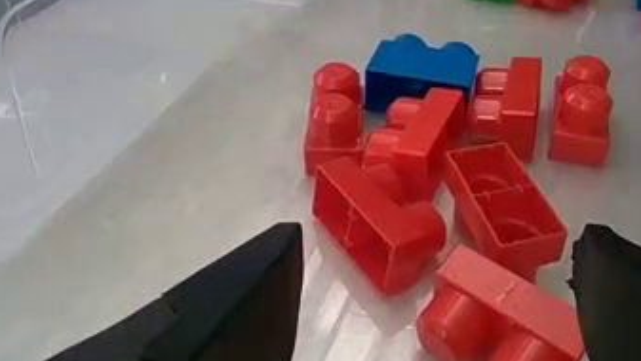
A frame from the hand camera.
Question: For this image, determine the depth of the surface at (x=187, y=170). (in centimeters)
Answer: 35.0

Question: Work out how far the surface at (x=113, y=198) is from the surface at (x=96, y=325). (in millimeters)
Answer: 81

